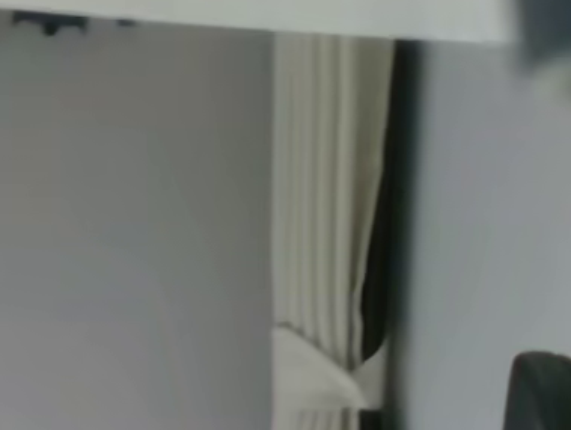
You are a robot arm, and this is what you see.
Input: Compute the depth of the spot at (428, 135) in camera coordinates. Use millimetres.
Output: About 1108 millimetres from the camera.
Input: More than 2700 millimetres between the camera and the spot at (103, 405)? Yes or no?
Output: No
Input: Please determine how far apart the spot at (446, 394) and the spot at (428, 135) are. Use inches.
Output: Around 12.0 inches, point to point.
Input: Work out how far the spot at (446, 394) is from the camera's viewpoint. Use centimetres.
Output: I'd estimate 103.9 centimetres.
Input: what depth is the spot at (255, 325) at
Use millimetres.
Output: 1456 millimetres from the camera.
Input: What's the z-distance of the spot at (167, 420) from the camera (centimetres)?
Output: Estimated at 142.8 centimetres.
